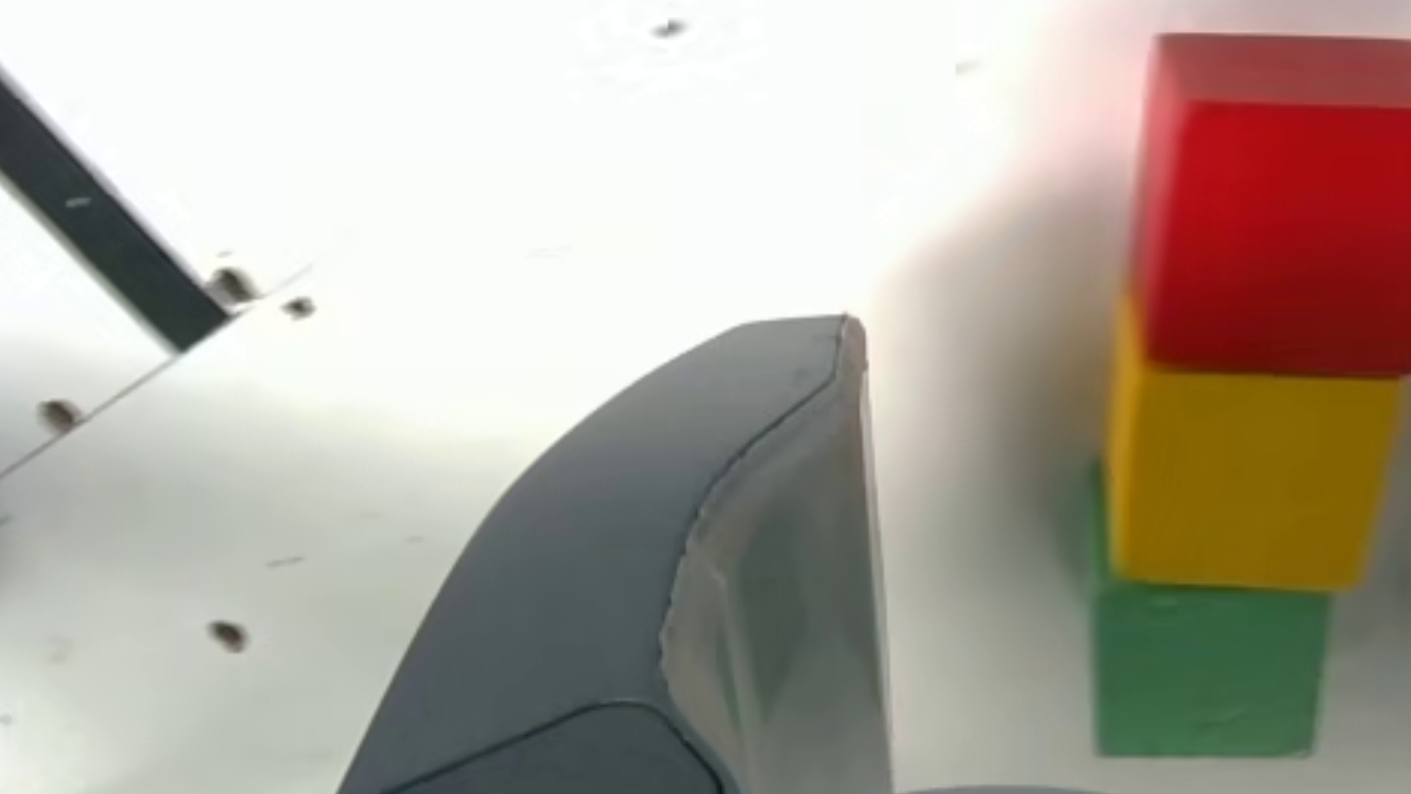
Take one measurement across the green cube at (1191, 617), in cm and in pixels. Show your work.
Physical span ≈ 3.9 cm
Endpoints: (1094, 617), (1325, 617)
Apparent span = 1325 - 1094 = 231 px
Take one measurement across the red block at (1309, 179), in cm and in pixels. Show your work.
Physical span ≈ 5.1 cm
Endpoints: (1293, 373), (1321, 41)
Apparent span = √((1321 - 1293)² + (373 - 41)²) = 333 px
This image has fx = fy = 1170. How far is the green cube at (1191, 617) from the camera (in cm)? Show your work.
Depth = focal length × physical span / apparent span = 1170 × 3.9 / 231 = 19.8 cm
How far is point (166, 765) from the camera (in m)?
0.329
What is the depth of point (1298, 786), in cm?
27.0
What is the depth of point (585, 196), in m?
0.217
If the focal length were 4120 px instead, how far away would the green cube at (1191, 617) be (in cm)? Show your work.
Depth = focal length × physical span / apparent span = 4120 × 3.9 / 231 = 69.6 cm
